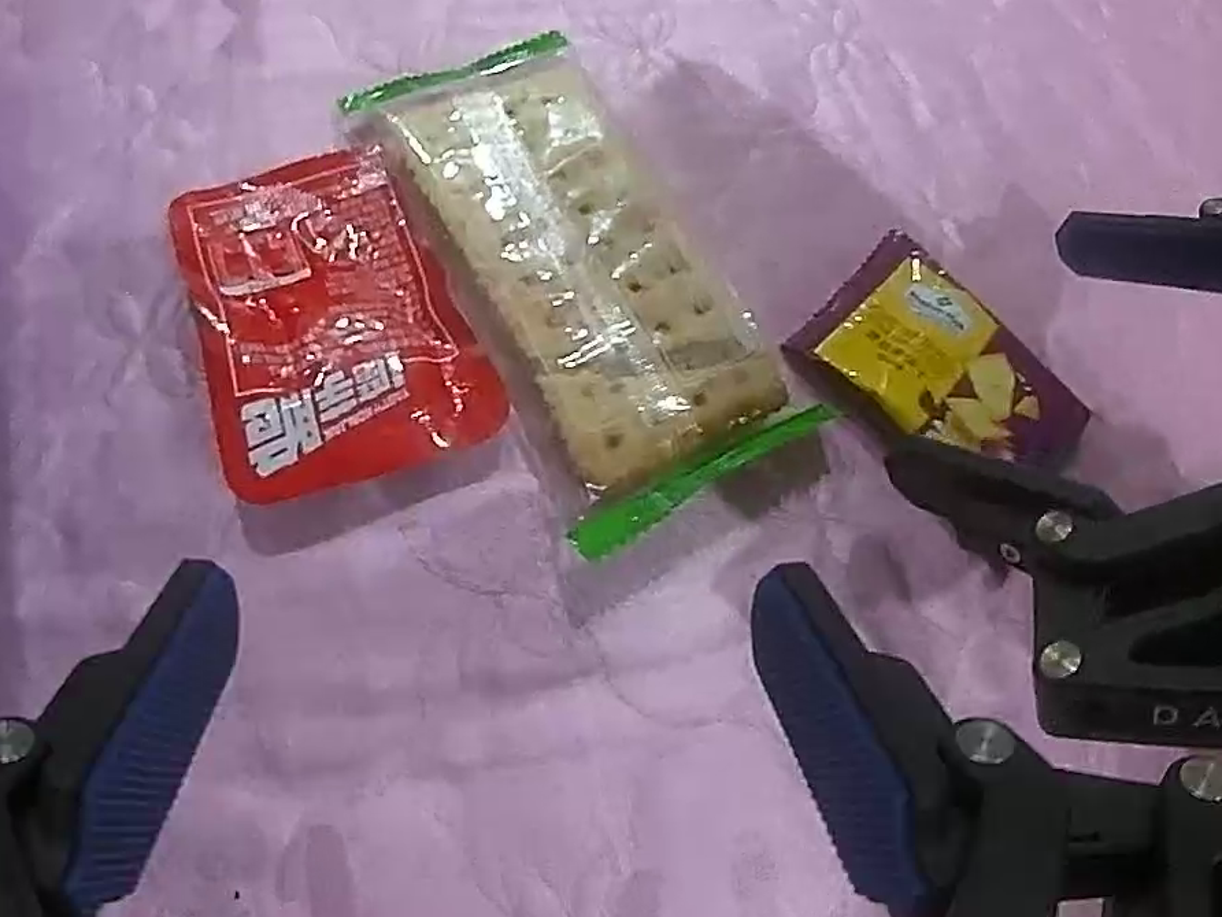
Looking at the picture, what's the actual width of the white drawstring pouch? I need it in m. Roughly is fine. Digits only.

no white drawstring pouch visible

